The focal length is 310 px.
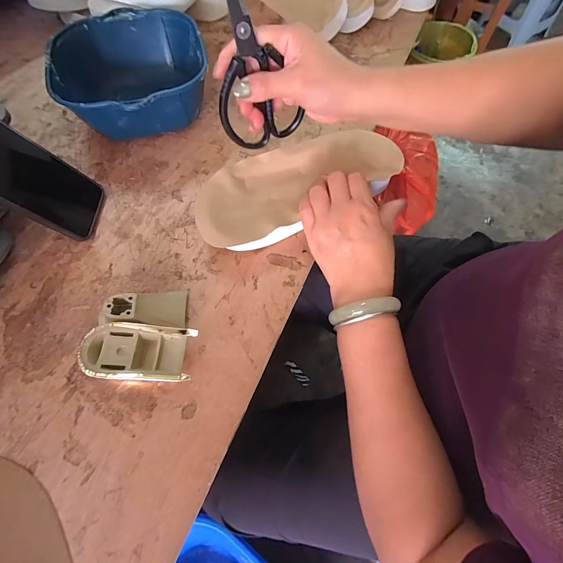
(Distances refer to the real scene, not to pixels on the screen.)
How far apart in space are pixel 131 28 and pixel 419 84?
15.86 inches

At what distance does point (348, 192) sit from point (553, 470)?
24.7cm

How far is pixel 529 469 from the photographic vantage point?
155 millimetres

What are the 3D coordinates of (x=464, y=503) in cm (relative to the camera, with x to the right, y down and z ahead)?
(14.3, 17.3, 24.2)

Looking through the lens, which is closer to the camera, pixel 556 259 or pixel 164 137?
pixel 556 259

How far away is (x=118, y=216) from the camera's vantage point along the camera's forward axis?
37.0cm

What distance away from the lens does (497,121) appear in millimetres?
299

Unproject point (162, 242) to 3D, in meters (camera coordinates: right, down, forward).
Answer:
(-0.135, -0.044, 0.354)

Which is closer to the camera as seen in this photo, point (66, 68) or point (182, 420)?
point (182, 420)

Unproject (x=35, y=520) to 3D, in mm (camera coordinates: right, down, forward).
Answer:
(-192, 187, 243)

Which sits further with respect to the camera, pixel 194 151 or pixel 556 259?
pixel 194 151

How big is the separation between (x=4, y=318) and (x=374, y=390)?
1.206 feet

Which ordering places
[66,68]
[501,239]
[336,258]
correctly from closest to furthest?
[336,258] → [66,68] → [501,239]

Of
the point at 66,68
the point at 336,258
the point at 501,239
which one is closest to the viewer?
the point at 336,258

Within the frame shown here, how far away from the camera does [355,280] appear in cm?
30.3

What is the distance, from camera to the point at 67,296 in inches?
12.83

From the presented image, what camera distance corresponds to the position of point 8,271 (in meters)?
0.339

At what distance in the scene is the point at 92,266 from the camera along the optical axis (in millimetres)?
342

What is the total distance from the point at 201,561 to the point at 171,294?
661 millimetres

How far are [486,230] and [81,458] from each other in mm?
1399

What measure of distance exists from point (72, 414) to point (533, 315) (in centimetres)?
36.2

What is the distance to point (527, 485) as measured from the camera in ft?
0.504

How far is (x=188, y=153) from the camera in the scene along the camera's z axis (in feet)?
1.366
